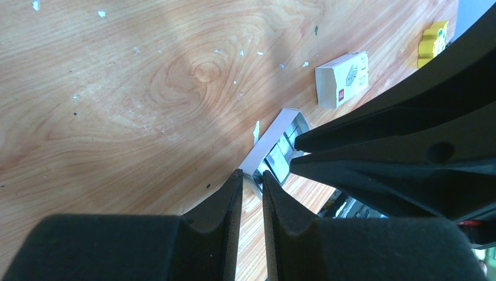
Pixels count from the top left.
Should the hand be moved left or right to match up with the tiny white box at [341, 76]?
Right
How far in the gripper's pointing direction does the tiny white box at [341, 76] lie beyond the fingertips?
Around 0.076 meters
